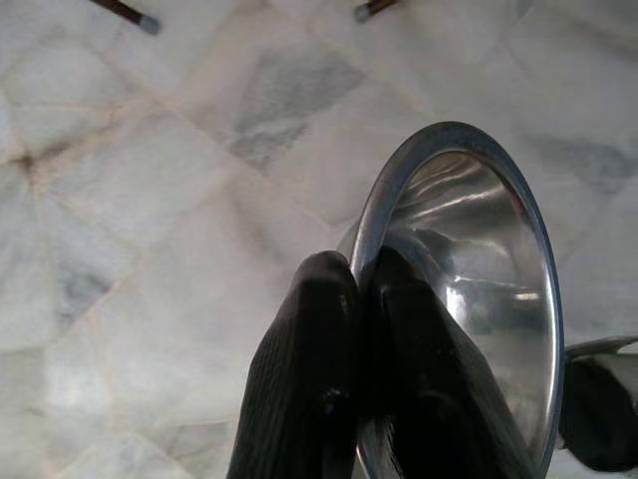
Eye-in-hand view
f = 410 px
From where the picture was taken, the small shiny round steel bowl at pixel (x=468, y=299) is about 17.0cm away.
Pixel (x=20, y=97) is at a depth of 76.2cm.
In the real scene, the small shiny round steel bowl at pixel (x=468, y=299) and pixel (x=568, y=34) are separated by 88.8cm, point to point.
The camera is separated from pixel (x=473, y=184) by 14.8cm.
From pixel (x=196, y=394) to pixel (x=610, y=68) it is 101.1cm.
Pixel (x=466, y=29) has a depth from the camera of 80.0cm.
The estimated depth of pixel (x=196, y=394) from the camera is 69.0cm.
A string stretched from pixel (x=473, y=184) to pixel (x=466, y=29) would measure 80.0cm.
